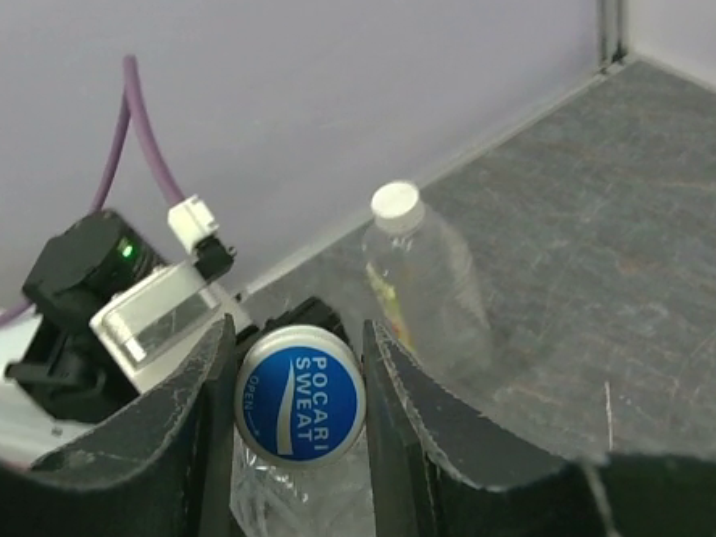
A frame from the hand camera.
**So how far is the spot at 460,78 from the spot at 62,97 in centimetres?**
Measured point to point, the spot at 460,78 and the spot at 62,97 are 50.6 cm apart.

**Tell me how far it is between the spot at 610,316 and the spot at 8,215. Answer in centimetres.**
The distance of the spot at 610,316 from the spot at 8,215 is about 64.8 cm.

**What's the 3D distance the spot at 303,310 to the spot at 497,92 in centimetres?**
Between the spot at 303,310 and the spot at 497,92, the distance is 69.5 cm.

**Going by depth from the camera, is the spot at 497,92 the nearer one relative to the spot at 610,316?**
No

